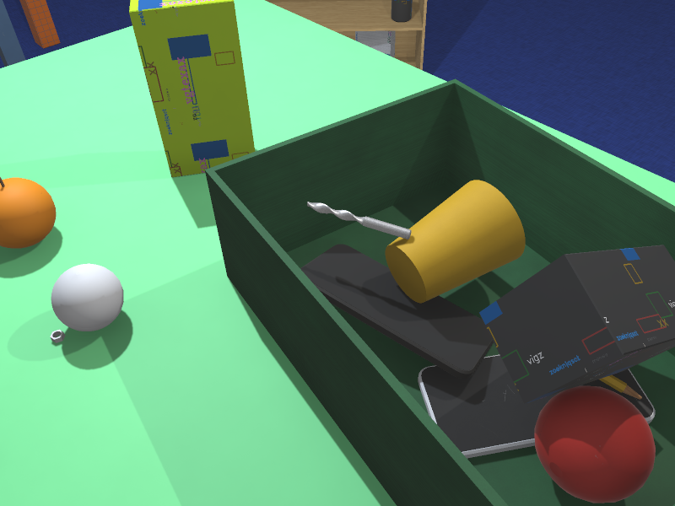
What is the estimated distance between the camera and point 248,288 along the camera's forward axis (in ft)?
1.73

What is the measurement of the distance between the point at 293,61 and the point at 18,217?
0.47 m

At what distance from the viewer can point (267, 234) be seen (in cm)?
43.5

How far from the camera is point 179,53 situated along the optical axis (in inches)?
23.75

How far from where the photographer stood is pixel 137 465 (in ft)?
1.44

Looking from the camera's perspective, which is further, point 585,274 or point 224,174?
point 224,174

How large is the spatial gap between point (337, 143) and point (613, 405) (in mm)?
306

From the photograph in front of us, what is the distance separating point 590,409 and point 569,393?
21mm

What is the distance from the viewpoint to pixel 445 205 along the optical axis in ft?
1.65

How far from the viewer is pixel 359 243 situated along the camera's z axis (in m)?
0.60

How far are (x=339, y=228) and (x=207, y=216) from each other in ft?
0.46

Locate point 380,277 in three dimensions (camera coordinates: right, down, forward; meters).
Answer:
(0.037, 0.021, 0.527)

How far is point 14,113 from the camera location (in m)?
0.81

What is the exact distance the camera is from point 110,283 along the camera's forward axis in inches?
20.10

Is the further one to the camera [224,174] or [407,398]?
[224,174]

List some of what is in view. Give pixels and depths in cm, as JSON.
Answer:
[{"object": "box", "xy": [585, 319], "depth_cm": 35.3}]

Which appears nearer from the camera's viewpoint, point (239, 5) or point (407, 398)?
point (407, 398)

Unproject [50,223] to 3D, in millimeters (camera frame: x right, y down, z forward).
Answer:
(-278, -29, 603)
